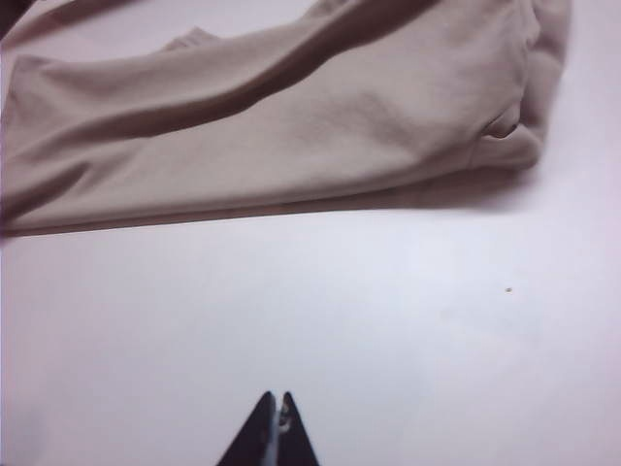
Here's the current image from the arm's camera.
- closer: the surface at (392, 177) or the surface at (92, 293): The surface at (392, 177)
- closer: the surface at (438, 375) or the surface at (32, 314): The surface at (438, 375)
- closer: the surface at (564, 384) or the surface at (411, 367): The surface at (564, 384)
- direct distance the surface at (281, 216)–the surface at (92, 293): 156 millimetres
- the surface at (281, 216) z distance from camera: 297 millimetres
